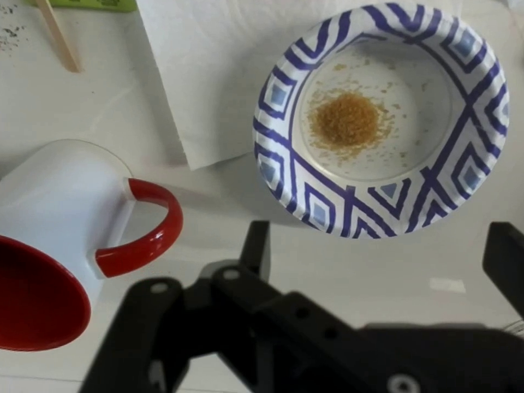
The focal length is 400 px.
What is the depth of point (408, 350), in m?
0.088
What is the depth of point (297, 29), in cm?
23.4
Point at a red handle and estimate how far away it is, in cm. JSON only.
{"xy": [120, 260], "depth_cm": 21.3}
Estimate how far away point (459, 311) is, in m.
0.390
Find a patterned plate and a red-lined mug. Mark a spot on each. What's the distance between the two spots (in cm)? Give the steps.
Patterned plate: at (397, 52), depth ≈ 24.3 cm
Red-lined mug: at (37, 251), depth ≈ 18.7 cm
Gap across the image ≈ 21.4 cm
Depth gap = 24.3 - 18.7 = 5.6 cm
Distance = √(gap across the image² + depth gap²) = √(21.4² + 5.6²) = 22.1 cm
